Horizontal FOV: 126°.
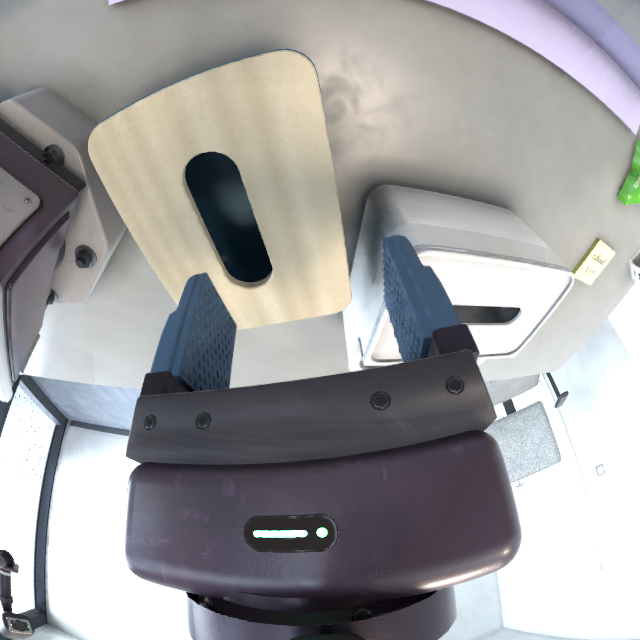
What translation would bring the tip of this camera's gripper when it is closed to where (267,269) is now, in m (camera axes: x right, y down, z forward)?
(-0.040, -0.031, 0.134)

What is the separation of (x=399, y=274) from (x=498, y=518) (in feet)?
0.26

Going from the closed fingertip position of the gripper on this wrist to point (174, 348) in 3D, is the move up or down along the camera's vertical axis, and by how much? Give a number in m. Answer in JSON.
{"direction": "down", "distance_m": 0.025}

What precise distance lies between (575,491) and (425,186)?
2.72 meters

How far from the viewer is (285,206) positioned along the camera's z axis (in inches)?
6.01

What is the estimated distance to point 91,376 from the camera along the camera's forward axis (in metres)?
0.44

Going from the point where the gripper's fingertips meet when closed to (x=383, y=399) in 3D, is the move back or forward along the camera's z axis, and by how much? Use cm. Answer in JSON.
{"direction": "back", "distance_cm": 6.8}

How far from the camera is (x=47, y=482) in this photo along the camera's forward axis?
1957 millimetres

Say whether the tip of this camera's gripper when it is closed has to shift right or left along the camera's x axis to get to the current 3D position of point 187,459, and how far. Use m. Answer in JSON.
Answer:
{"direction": "left", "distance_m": 0.023}

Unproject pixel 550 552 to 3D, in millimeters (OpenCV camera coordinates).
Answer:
(2052, 2069, 1385)

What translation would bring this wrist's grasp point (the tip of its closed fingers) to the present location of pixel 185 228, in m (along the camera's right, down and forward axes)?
(-0.072, -0.039, 0.025)

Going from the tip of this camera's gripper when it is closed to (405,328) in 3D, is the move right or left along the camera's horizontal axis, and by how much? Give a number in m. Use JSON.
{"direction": "right", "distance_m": 0.039}

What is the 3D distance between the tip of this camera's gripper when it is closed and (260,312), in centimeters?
9.3

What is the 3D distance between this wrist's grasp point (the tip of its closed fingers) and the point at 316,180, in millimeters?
60

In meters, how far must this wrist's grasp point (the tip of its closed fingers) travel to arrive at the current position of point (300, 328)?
0.25

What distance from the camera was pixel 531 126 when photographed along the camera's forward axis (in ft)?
0.59

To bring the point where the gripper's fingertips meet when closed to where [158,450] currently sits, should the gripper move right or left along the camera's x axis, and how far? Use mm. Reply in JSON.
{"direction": "left", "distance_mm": 32}

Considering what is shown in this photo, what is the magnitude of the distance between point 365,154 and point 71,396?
10.803ft

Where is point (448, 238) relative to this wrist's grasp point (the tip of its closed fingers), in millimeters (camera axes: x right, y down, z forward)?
(94, -38, 44)

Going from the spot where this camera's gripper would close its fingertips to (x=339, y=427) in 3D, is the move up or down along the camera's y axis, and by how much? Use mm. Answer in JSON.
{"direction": "down", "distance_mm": 39}
